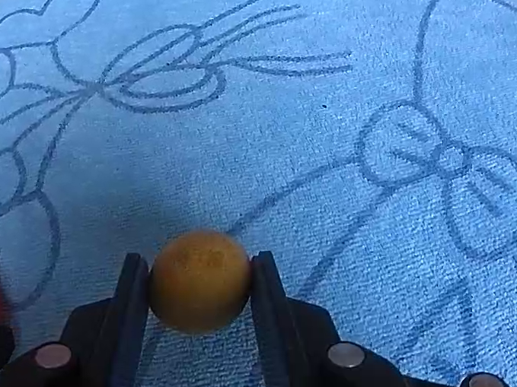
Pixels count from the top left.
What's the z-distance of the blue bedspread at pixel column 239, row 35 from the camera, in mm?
about 223 mm
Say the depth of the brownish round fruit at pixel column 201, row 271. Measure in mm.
about 109 mm
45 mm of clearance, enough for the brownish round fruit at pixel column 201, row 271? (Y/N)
Y
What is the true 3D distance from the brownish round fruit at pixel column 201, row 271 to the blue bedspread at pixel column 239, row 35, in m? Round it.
about 0.14 m
